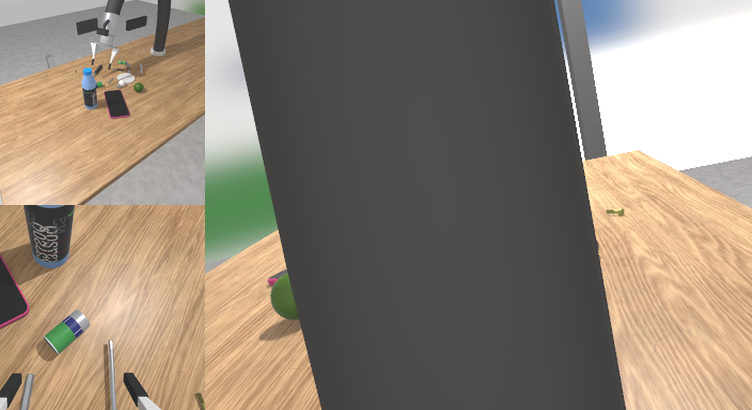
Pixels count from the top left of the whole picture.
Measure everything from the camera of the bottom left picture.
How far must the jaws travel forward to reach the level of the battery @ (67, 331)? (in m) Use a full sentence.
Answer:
Measured along the approach axis, the fingertips are short of the battery @ (67, 331) by 0.067 meters.
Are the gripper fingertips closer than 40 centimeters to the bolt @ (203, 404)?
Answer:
Yes
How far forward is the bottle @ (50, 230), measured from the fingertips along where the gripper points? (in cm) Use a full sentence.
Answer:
Looking down the gripper's axis, the fingertips are behind the bottle @ (50, 230) by 6.6 centimeters.
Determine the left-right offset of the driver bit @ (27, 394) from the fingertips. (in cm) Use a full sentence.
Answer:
Laterally, the driver bit @ (27, 394) lies away from the gripper tips by 4.8 centimeters to the left.
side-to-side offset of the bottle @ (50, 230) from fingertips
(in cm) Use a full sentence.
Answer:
With respect to the gripper tips, the lateral displacement of the bottle @ (50, 230) is 2.3 centimeters to the left.
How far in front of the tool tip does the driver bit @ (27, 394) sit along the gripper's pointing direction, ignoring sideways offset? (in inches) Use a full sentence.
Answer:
The driver bit @ (27, 394) lies ahead of the gripper tips, along the gripper axis, by 2.1 inches.
